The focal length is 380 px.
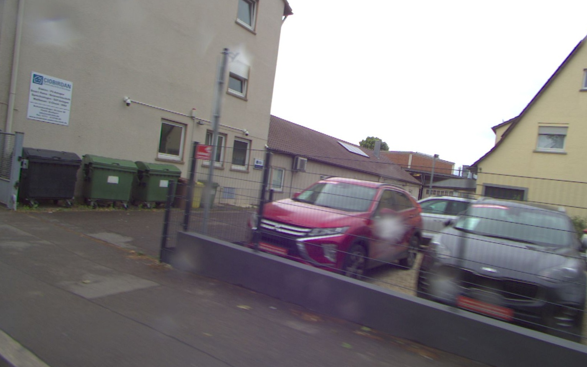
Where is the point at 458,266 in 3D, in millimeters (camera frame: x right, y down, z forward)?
(1570, 755, 3471)

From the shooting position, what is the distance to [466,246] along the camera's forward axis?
13.6 feet

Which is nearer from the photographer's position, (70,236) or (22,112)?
(70,236)

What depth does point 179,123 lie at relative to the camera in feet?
47.2

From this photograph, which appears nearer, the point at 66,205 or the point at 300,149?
the point at 66,205

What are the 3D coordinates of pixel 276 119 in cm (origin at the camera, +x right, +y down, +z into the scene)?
(-123, -458, 2857)

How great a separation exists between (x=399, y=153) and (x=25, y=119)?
5634 cm

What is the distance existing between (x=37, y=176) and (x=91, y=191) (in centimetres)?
139

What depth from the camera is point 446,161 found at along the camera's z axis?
60.9 metres

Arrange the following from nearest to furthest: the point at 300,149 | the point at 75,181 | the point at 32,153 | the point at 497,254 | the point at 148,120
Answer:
1. the point at 497,254
2. the point at 32,153
3. the point at 75,181
4. the point at 148,120
5. the point at 300,149

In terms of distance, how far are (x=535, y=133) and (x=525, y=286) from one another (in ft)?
56.0

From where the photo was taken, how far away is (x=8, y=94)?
10190 mm

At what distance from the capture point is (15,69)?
10.2 meters

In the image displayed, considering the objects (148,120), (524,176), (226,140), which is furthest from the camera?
(524,176)

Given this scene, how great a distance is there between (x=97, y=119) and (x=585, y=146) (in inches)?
775

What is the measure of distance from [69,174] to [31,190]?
0.92m

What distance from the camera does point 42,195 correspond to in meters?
10.1

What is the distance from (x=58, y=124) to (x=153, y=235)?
5351 mm

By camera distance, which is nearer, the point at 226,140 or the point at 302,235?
the point at 302,235

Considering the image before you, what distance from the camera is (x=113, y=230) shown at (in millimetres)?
8462

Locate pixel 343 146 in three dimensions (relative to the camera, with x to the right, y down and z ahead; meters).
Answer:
(4.74, -3.29, 35.33)

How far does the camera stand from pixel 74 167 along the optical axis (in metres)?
10.6

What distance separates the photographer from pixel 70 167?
1052 cm
